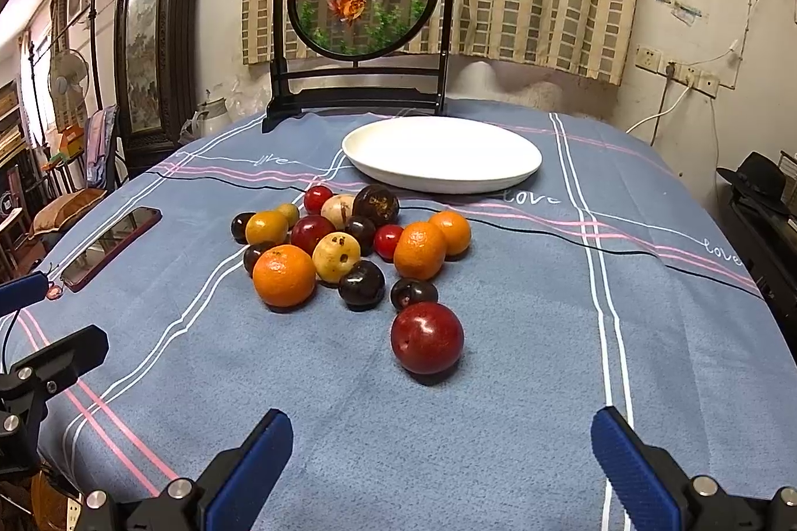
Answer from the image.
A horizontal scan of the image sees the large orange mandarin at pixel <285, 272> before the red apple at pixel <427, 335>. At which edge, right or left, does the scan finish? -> right
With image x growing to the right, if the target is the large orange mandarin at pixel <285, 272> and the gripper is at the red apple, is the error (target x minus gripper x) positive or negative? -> negative
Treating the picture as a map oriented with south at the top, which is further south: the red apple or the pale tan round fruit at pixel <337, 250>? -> the pale tan round fruit
